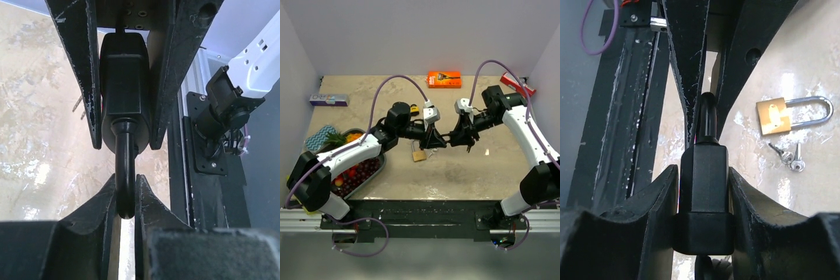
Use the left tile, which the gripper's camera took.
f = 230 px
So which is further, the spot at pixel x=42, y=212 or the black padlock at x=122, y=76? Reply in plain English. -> Between the black padlock at x=122, y=76 and the spot at pixel x=42, y=212, the one that lies farther from the camera is the spot at pixel x=42, y=212.
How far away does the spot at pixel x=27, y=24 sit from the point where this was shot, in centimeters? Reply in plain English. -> The camera sees the spot at pixel x=27, y=24 at a depth of 48.8 centimeters.
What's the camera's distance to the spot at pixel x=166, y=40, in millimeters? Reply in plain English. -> Measured from the camera, the spot at pixel x=166, y=40 is 101 millimeters away.
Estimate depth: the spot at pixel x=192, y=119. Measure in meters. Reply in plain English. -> The spot at pixel x=192, y=119 is at a depth of 0.481 meters.
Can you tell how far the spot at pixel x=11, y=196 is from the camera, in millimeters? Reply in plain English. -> The estimated depth of the spot at pixel x=11, y=196 from the camera is 312 millimeters.
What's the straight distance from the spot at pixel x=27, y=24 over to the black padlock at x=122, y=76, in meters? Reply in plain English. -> Measured point to point, the spot at pixel x=27, y=24 and the black padlock at x=122, y=76 are 0.495 meters apart.
